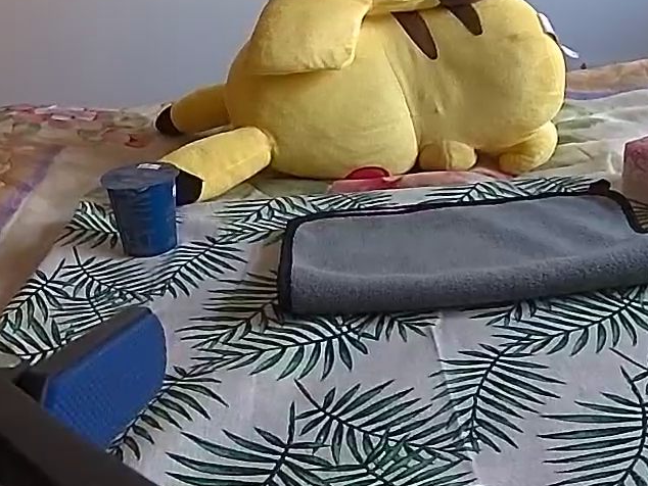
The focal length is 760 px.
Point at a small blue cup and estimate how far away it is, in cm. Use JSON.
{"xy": [140, 212], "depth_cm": 59.8}
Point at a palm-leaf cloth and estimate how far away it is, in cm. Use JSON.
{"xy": [368, 411], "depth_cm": 41.1}
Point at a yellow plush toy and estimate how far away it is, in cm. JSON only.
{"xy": [399, 90], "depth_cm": 83.1}
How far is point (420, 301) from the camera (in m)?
0.517
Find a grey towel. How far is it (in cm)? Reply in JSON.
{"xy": [470, 255], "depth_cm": 58.0}
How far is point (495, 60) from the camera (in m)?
0.836
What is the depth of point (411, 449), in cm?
37.7
